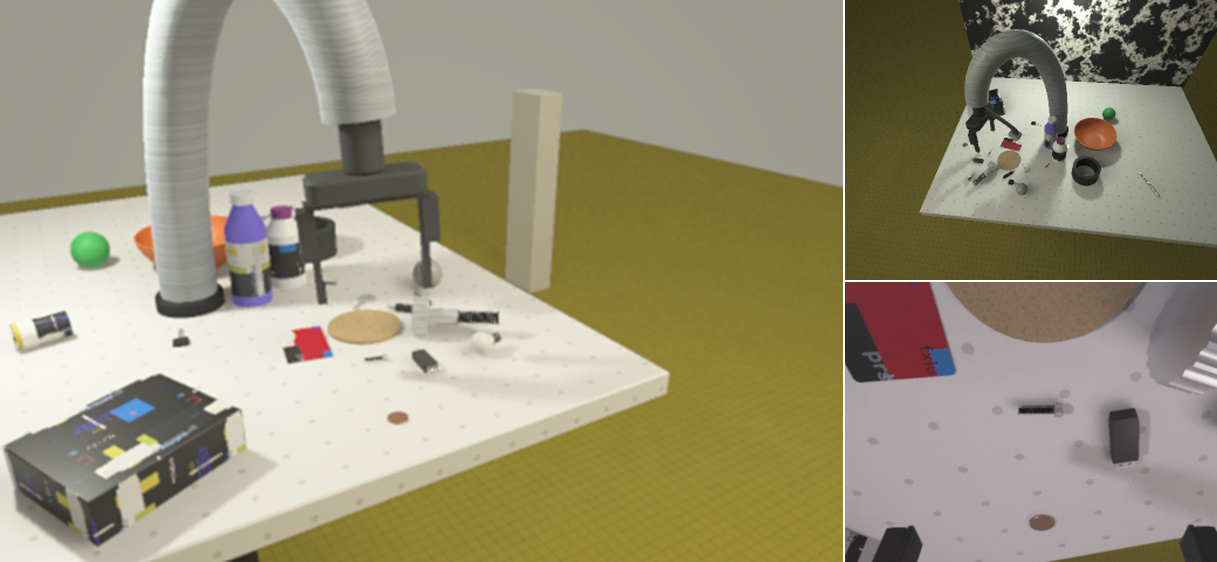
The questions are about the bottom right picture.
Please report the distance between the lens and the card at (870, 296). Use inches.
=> 6.0in
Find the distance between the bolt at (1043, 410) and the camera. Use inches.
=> 7.4in
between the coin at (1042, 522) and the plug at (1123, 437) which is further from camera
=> the coin
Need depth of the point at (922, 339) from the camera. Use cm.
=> 16.6cm
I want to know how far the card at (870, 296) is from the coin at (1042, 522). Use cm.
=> 19.6cm
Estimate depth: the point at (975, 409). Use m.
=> 0.194m
